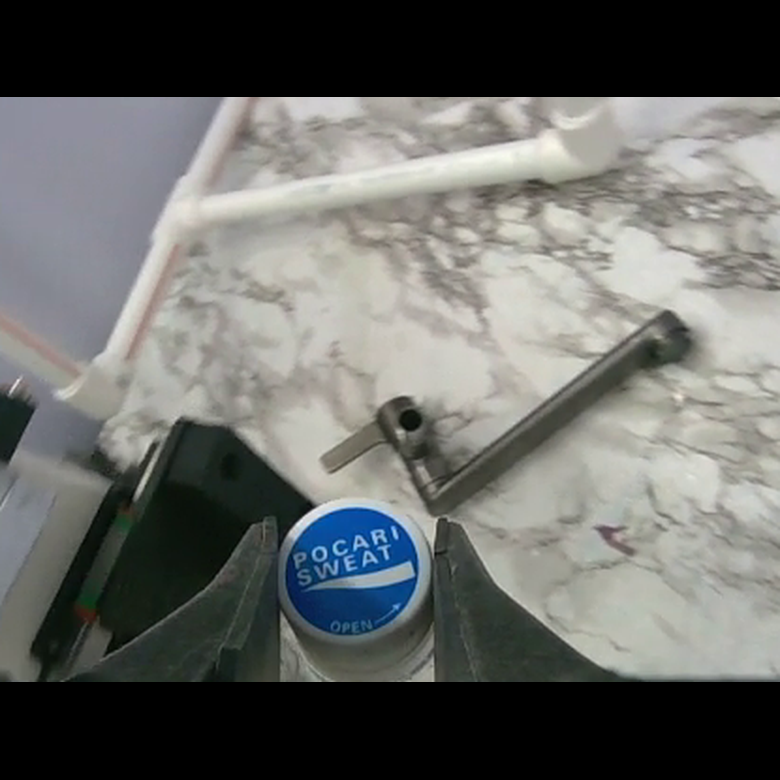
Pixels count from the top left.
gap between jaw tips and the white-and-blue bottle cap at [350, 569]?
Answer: 0.9 inches
